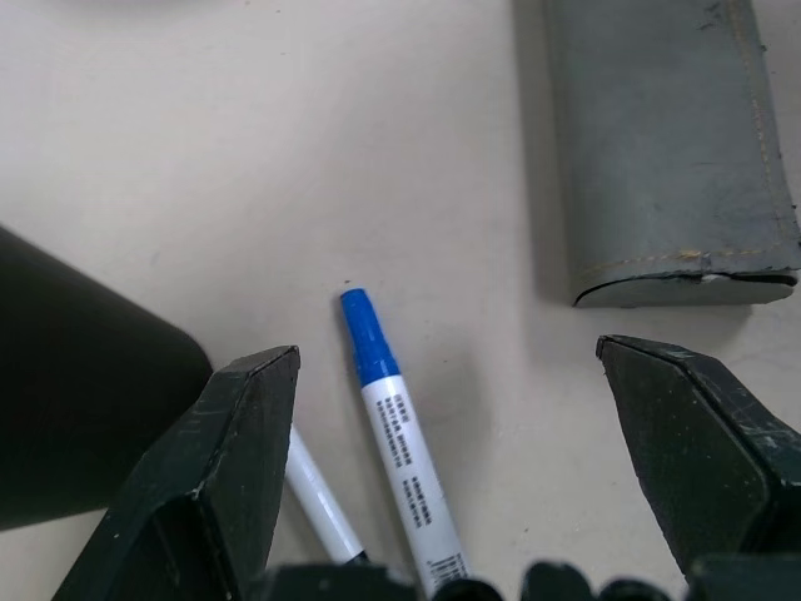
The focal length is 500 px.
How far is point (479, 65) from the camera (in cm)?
17.2
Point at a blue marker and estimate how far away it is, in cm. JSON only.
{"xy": [441, 560], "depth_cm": 12.6}
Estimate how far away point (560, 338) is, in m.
0.144
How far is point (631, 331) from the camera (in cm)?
14.1
